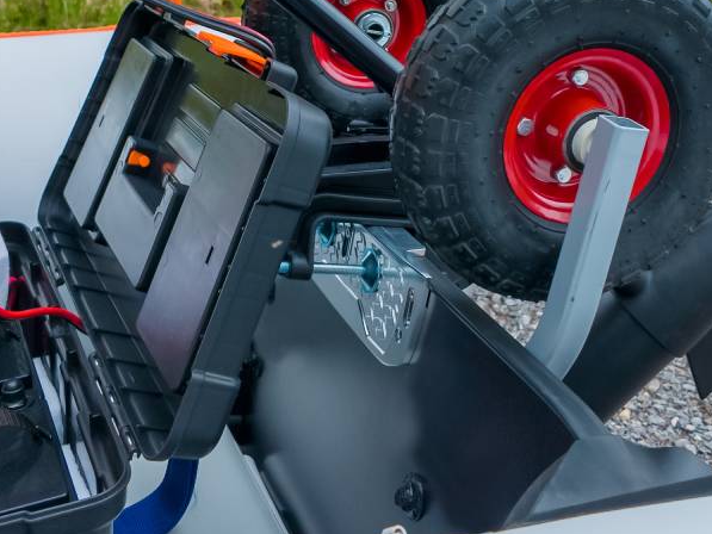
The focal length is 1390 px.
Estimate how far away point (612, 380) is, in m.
1.094
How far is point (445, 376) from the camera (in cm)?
99.0
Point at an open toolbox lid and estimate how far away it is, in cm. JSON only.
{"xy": [174, 224], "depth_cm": 105.9}
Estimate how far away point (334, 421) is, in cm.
112.3
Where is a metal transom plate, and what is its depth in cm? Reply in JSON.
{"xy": [378, 291], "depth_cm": 107.7}
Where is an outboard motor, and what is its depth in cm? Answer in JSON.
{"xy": [679, 308], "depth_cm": 107.4}
